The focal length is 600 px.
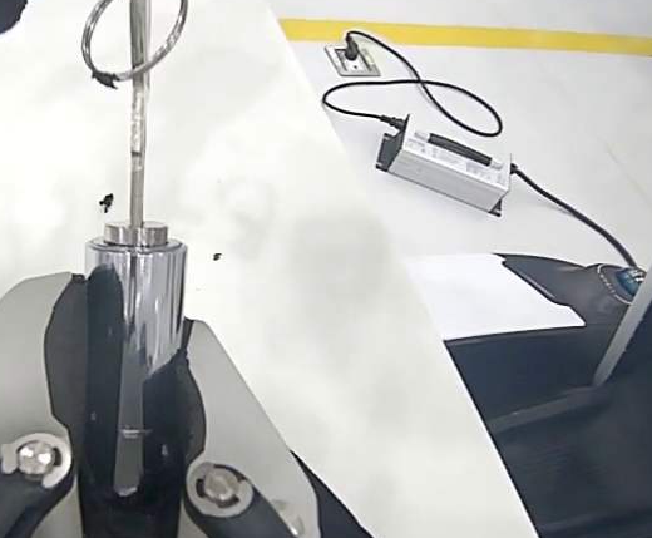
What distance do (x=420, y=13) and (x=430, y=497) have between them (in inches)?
77.63

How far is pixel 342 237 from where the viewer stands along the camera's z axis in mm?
415

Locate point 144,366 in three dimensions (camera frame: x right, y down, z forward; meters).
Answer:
(-0.031, 0.017, 0.103)

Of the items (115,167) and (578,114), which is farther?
(578,114)

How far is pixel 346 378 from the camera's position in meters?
0.34

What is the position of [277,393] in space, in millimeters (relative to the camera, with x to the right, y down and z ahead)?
(-24, 64, 318)

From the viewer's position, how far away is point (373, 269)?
40.7 centimetres

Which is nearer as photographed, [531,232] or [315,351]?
[315,351]

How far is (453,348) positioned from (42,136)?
0.50 meters

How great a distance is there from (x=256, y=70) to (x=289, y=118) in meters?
0.06

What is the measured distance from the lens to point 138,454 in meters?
0.10

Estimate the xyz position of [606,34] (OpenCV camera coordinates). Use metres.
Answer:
(0.884, -0.755, 2.349)

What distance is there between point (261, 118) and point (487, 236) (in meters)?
1.09

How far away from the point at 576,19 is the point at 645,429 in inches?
77.39

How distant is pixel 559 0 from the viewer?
2.42 meters

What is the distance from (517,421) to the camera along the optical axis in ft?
2.39

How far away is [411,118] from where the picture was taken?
66.65 inches

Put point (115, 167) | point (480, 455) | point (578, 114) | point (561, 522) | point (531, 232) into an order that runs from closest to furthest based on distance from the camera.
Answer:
point (480, 455), point (115, 167), point (561, 522), point (531, 232), point (578, 114)

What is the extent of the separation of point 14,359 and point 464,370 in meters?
0.68

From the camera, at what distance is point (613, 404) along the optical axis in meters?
0.74

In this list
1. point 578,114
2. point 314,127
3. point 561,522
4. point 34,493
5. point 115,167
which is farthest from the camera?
point 578,114

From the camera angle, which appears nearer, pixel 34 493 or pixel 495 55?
pixel 34 493

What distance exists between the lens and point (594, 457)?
71.2 cm
